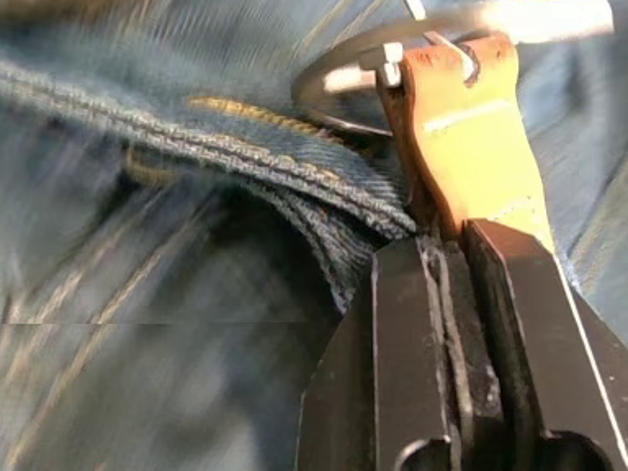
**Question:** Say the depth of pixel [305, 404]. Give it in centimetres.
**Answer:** 6.5 centimetres

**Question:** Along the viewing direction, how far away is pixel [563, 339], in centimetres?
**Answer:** 6.2 centimetres

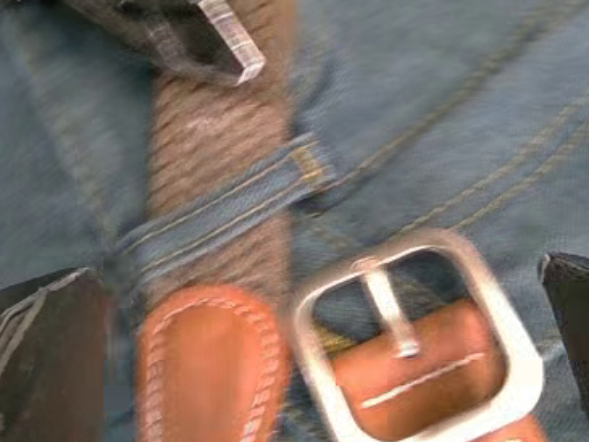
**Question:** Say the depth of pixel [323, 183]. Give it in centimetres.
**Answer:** 15.8 centimetres

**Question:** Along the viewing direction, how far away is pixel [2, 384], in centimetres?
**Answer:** 6.3 centimetres

